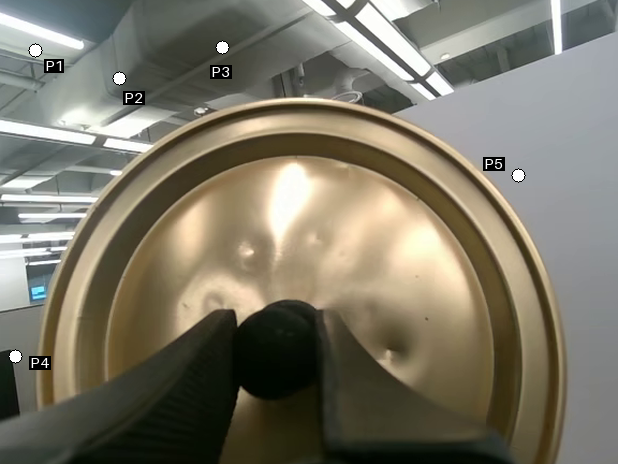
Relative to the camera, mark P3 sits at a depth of 2.37 m.
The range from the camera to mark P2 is 2.60 m.
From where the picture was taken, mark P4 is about 2.71 m away.
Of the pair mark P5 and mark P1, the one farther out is mark P1.
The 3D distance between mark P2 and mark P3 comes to 0.73 m.
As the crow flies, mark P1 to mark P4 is 1.96 m.
